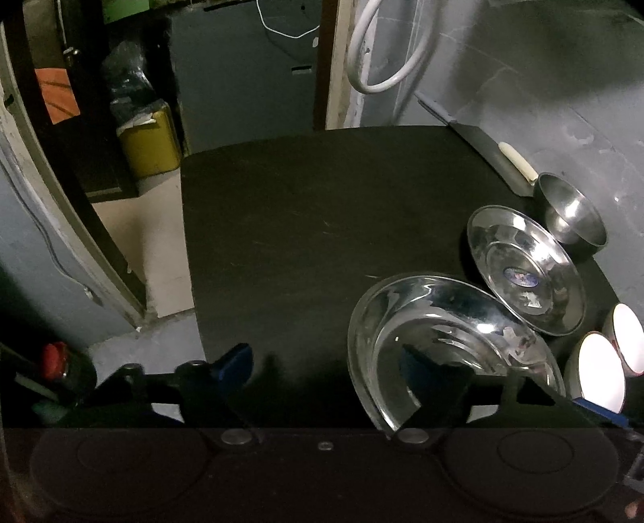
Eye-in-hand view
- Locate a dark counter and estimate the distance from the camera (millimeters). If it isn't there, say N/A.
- (306, 225), 270 mm
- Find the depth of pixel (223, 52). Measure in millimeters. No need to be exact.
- 656 mm
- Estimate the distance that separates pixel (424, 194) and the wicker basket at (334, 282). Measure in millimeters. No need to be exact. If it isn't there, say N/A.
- N/A
